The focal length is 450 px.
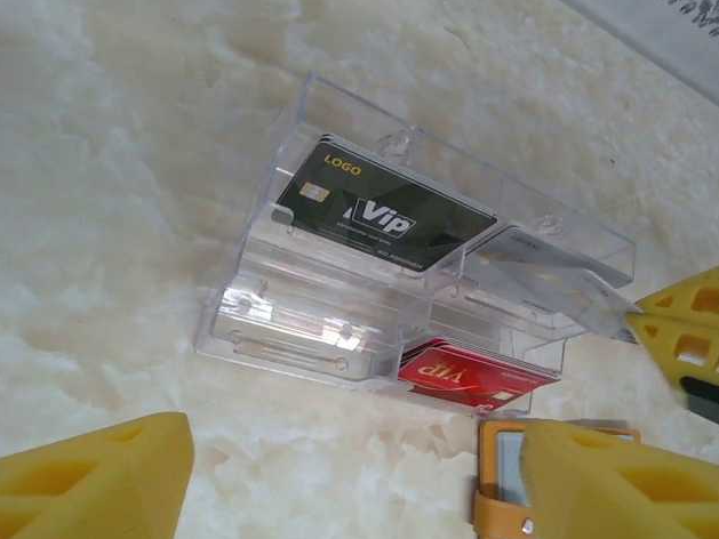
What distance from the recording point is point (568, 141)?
0.411 m

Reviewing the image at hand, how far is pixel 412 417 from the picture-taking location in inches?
10.63

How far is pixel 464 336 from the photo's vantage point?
0.289 m

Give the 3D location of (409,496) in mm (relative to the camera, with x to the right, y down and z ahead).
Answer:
(29, 131, 258)

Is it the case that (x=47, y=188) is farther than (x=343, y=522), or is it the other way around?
(x=343, y=522)

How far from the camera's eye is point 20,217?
197mm

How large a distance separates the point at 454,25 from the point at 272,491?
36.5 centimetres

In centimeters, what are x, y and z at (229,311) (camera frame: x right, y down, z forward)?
(-6.8, 2.2, 23.2)

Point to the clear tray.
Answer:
(282,328)

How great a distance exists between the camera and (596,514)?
67 mm

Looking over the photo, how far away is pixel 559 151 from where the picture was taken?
0.401 metres

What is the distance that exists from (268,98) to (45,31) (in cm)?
11.4

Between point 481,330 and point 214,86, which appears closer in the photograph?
point 214,86

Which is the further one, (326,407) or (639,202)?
(639,202)

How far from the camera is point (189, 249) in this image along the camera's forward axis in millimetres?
229

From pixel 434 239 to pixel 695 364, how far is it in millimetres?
110

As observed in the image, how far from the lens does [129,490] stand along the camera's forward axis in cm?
6.9

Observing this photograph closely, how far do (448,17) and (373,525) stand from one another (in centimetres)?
37.5
